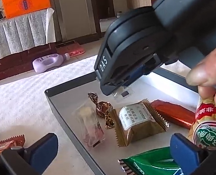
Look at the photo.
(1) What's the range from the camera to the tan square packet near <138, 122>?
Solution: The tan square packet near <138, 122> appears at a camera distance of 9.4 inches.
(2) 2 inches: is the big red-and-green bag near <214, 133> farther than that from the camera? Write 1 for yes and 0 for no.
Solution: 1
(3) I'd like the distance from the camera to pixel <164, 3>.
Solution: Pixel <164, 3> appears at a camera distance of 4.5 inches.
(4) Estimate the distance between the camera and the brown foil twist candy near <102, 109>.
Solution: The brown foil twist candy near <102, 109> sits 11.8 inches from the camera.
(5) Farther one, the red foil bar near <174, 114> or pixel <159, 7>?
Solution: Of the red foil bar near <174, 114> and pixel <159, 7>, the one sitting further away is the red foil bar near <174, 114>.
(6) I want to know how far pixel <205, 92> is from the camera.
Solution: Pixel <205, 92> sits 6.0 inches from the camera.
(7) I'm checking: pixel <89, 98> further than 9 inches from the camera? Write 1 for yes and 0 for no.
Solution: 1
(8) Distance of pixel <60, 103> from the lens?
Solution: The image puts pixel <60, 103> at a depth of 13.1 inches.
